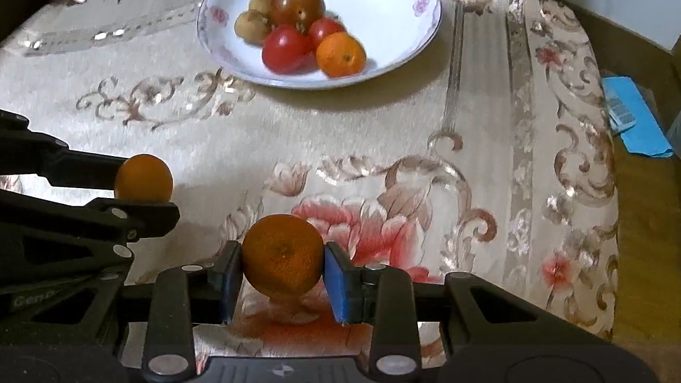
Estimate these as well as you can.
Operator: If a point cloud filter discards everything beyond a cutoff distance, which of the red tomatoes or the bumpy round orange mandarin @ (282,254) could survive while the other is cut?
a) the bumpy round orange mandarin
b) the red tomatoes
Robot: a)
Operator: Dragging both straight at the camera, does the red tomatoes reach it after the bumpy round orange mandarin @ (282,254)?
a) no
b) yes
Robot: b)
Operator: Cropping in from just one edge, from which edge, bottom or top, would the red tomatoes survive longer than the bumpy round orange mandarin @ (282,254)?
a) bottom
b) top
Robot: a)
